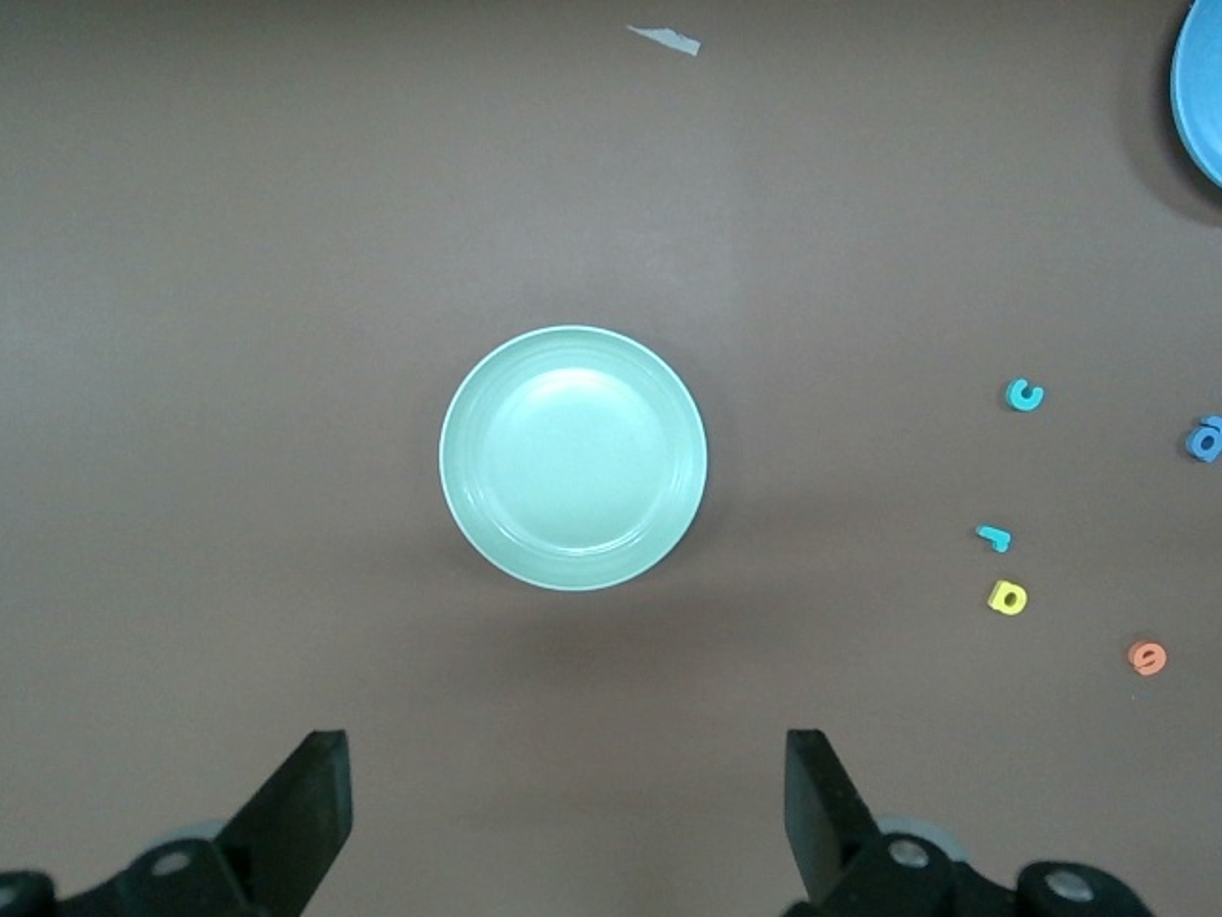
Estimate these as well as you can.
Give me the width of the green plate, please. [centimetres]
roughly 19.7 centimeters

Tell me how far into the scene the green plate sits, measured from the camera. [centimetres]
It's 56.6 centimeters away.

